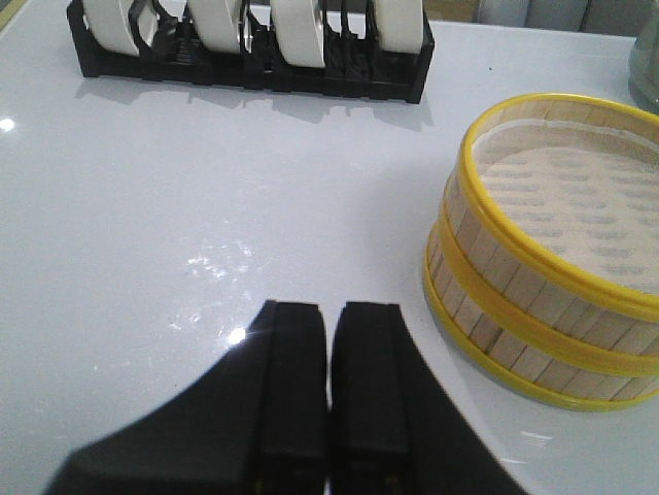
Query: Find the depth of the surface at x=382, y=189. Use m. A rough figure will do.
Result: Approximately 0.52m.
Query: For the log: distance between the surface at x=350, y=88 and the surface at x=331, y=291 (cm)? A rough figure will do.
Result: It comes to 29cm.
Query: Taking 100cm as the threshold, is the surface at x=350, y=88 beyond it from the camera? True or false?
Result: false
